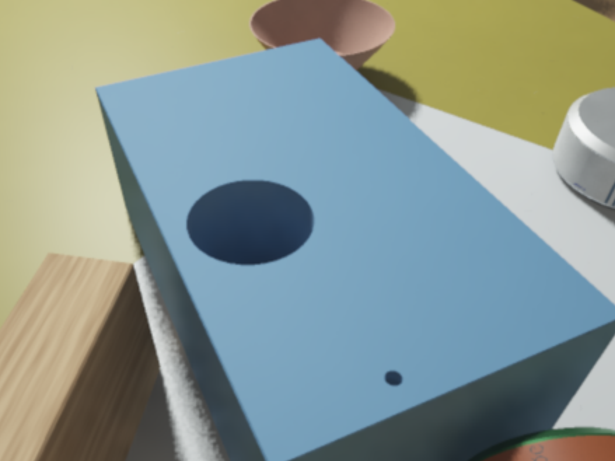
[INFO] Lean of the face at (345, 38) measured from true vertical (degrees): 40°
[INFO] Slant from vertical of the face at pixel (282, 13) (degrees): 36°
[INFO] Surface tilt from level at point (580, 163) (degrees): 90°
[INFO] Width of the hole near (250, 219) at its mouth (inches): 2 in
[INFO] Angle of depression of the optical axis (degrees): 43°
